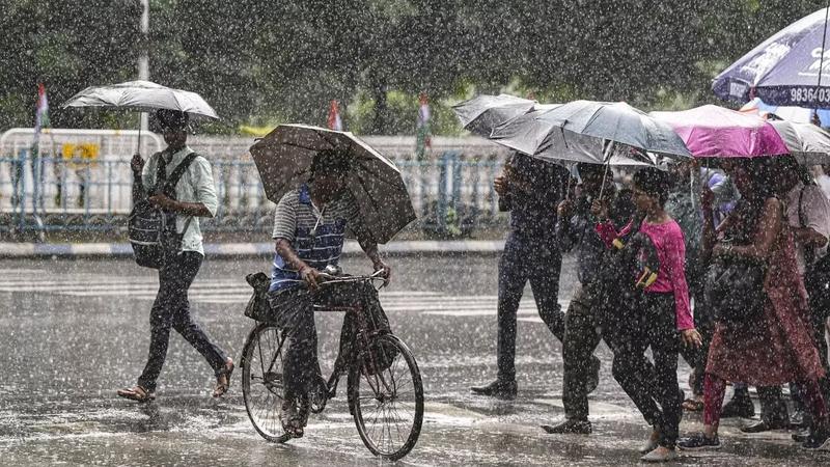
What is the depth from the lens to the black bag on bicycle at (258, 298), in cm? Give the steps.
Opposite edges: (260, 271), (260, 322)
Real span across the line of sight ≈ 27.3 cm
Apparent span = 322 − 271 = 51 px
Focal length ≈ 3180 px
Distance from the camera = focal length × real span / apparent span = 3180 × 27.3 / 51 = 1702.2 cm
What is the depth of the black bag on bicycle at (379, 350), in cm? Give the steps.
Opposite edges: (380, 306), (381, 371)
Real span across the line of sight ≈ 33.9 cm
Apparent span = √((381 − 380)² + (371 − 306)²) = 65 px
Distance from the camera = focal length × real span / apparent span = 3180 × 33.9 / 65 = 1658.5 cm
